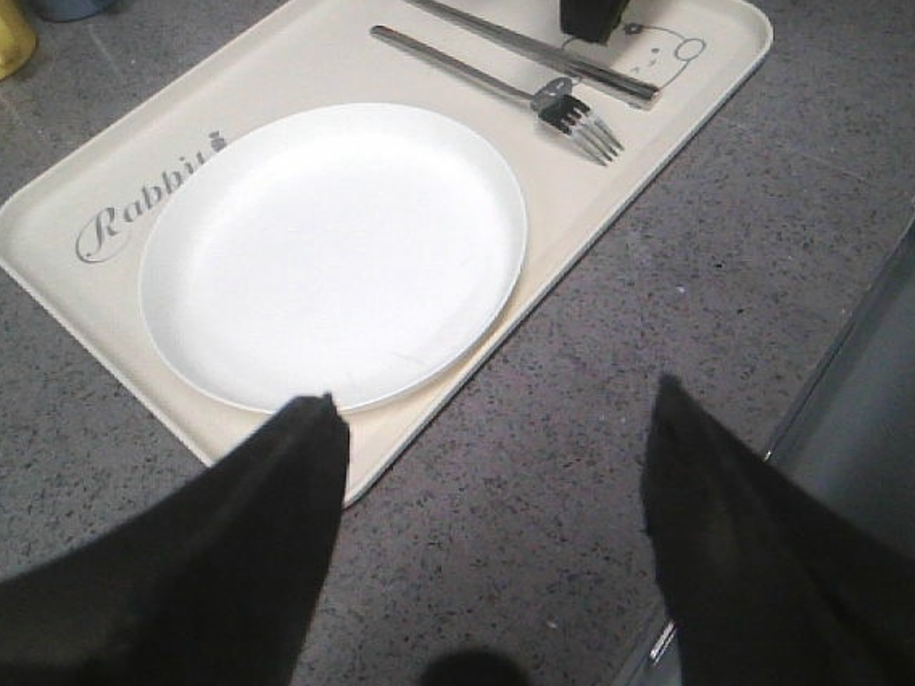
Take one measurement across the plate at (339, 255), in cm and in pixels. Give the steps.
Real span ≈ 18.1 cm
Opposite edges: (143, 261), (523, 253)
Span in the image = sqrt((523 - 143)^2 + (261 - 253)^2) = 380 px
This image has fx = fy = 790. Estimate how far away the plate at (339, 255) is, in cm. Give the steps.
Depth = focal length * real span / span in the image = 790 * 18.1 / 380 = 37.6 cm
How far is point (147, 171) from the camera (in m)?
0.440
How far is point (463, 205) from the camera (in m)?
0.399
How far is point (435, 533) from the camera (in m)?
0.310
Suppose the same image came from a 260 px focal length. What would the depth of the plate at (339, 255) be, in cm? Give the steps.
Depth = focal length * real span / span in the image = 260 * 18.1 / 380 = 12.4 cm
